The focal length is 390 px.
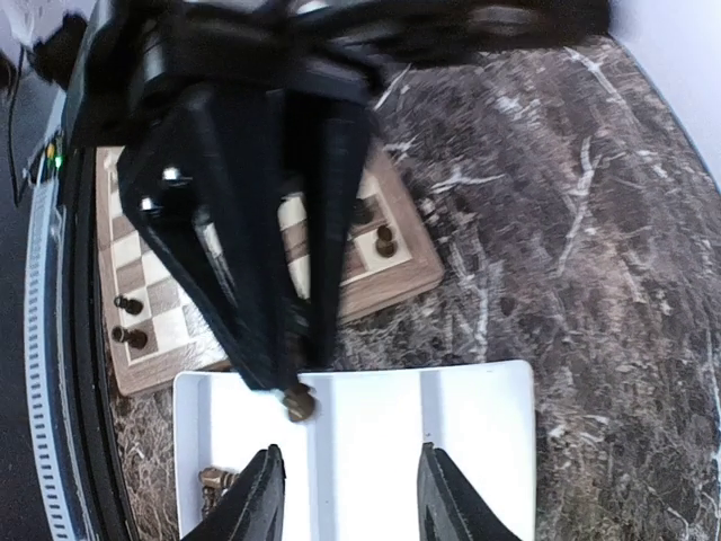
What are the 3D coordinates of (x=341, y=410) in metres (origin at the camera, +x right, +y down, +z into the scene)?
(-0.006, 0.108, 0.286)

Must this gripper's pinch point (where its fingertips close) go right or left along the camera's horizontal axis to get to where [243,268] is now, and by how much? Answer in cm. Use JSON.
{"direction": "left", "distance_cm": 2.7}

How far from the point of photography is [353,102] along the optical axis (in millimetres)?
110

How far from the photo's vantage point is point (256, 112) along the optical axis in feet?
0.280

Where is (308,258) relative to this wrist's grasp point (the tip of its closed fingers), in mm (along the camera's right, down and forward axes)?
(-13, -56, 18)

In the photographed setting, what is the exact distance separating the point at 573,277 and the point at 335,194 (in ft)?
0.926

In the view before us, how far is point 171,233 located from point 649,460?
39.1 centimetres

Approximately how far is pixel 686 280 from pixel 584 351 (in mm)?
153

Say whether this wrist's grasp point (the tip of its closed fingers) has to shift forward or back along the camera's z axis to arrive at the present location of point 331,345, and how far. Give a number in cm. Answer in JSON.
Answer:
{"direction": "forward", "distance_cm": 2.1}

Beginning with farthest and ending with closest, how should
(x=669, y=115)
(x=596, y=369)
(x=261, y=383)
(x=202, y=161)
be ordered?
(x=669, y=115) → (x=596, y=369) → (x=261, y=383) → (x=202, y=161)

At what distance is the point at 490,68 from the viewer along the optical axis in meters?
0.385

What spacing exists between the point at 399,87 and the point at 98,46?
1.201ft

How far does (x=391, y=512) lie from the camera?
10.08 inches

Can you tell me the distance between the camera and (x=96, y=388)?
1.013 feet

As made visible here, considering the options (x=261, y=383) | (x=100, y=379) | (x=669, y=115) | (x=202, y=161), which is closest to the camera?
(x=202, y=161)

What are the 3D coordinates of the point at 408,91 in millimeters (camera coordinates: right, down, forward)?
(62, -192, 381)

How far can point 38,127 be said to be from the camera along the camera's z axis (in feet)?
1.449

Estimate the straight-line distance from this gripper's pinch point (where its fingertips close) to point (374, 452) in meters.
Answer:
0.200

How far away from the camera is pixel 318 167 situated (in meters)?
0.106

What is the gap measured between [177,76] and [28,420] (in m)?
0.441

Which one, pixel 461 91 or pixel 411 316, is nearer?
pixel 411 316

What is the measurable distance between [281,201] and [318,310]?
0.035 m

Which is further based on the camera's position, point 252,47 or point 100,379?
point 100,379

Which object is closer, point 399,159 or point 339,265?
point 339,265

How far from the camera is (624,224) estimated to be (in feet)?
1.024

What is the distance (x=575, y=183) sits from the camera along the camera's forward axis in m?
0.330

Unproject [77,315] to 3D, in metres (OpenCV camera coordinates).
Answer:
(-0.286, 0.046, 0.334)
